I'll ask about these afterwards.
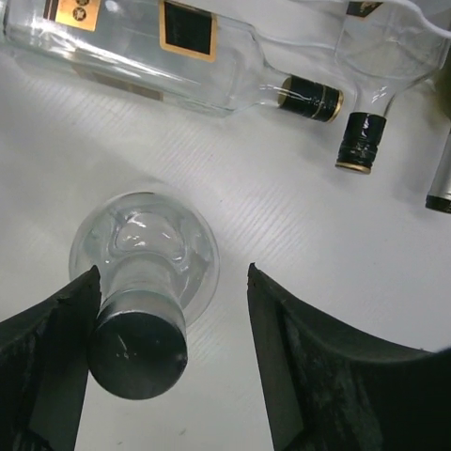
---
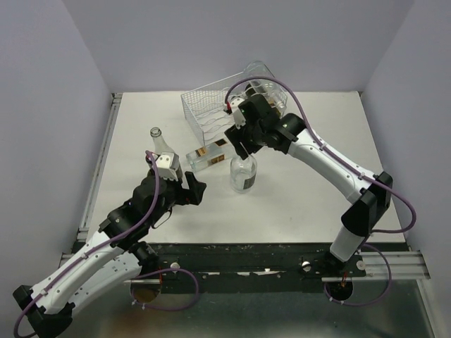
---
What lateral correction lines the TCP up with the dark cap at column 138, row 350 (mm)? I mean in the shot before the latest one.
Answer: Left 10 mm
